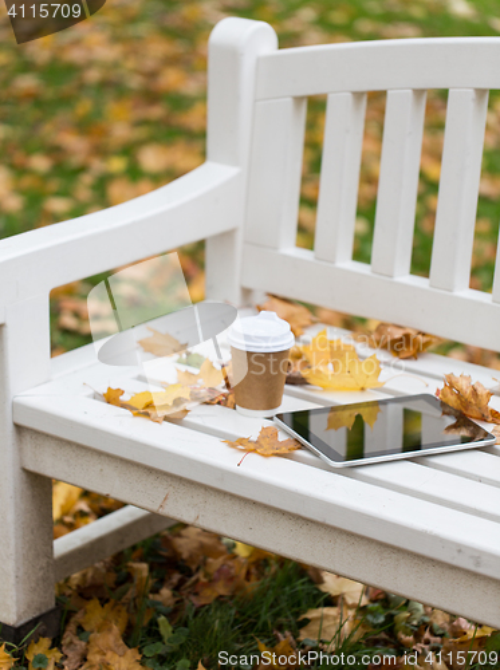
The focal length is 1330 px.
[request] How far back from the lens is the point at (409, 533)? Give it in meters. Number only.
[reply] 1.45
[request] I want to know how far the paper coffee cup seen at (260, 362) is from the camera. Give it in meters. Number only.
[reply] 1.65
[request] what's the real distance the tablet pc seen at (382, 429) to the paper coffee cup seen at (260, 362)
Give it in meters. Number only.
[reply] 0.17
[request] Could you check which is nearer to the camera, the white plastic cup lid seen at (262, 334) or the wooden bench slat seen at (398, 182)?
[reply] white plastic cup lid
